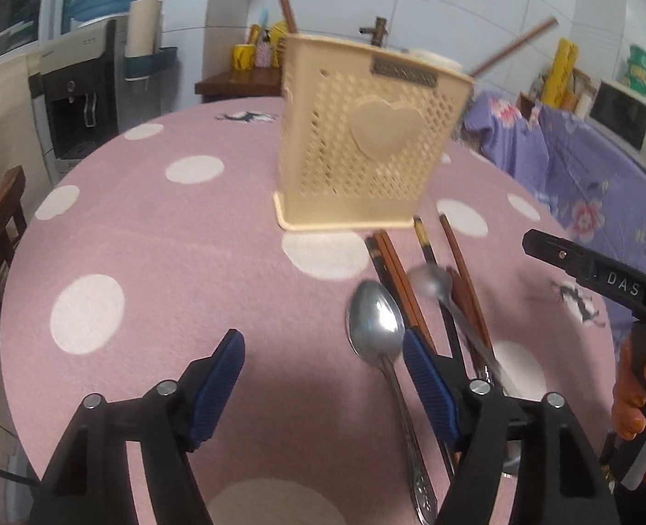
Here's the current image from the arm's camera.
The actual distance between the point at (x=407, y=444) and the point at (x=418, y=422) is close to 1.6cm.
The depth of the point at (x=430, y=229) is 27.2cm.
The front-to-back separation from the point at (x=418, y=422) back to the point at (x=261, y=71) is 68.8cm.
Comparing the point at (x=320, y=318) and the point at (x=407, y=444), the smaller distance from the camera belongs to the point at (x=407, y=444).
The picture puts the point at (x=242, y=402) at a depth of 13.3cm.
The distance from the camera to the point at (x=310, y=475) is 11.1cm.
